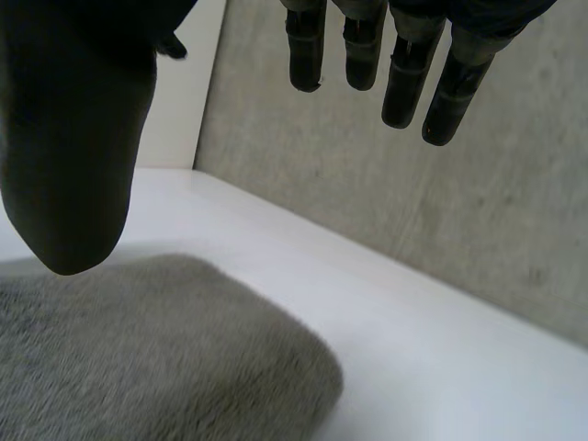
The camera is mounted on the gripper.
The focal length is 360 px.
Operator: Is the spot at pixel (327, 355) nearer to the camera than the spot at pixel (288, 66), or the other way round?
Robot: the spot at pixel (327, 355)
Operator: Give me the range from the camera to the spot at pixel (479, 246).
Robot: 0.585 m
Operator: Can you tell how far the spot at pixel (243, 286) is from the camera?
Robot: 0.430 m
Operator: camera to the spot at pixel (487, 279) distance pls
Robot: 0.582 m
